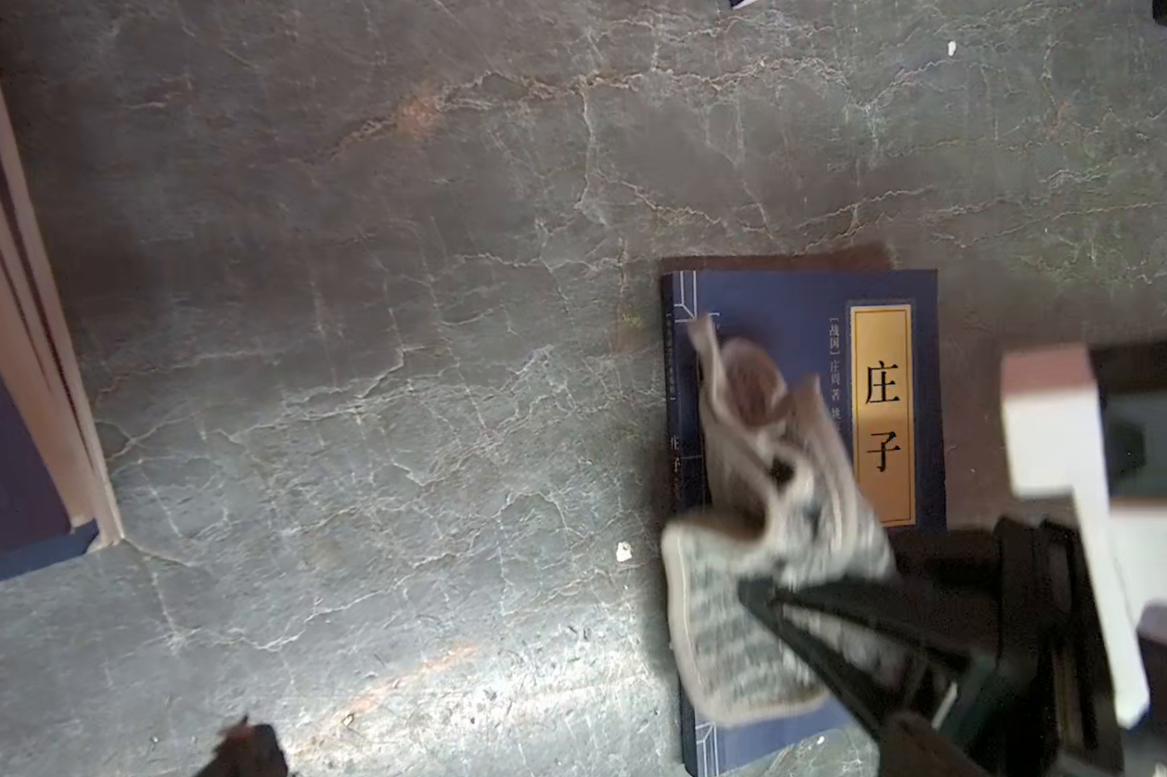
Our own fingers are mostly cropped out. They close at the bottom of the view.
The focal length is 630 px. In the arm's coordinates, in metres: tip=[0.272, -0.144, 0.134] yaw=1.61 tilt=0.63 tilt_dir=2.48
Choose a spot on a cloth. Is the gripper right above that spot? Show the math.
Cloth: at (739, 623)
Spot straight below the gripper: (423, 561)
Error right in the picture ≈ 0.112 m
Error up in the picture ≈ -0.028 m
Picture right, in the arm's axes = (cos(yaw), sin(yaw)) = (cos(1.61), sin(1.61)) = (-0.039, 0.999)
Picture up, in the arm's axes = (-sin(yaw), cos(yaw)) = (-0.999, -0.039)
Move = error right · picture right + error up · picture up = 0.112 · (-0.039, 0.999) + (-0.028) · (-0.999, -0.039) = (0.024, 0.113) m
Goal = tip + move = (0.272, -0.144) + (0.024, 0.113) = (0.296, -0.031) m
Length of the move = √(0.024² + 0.113²) = 0.116 m
Lined up (within 0.02 m)? 0.116 ≥ 0.02, so no
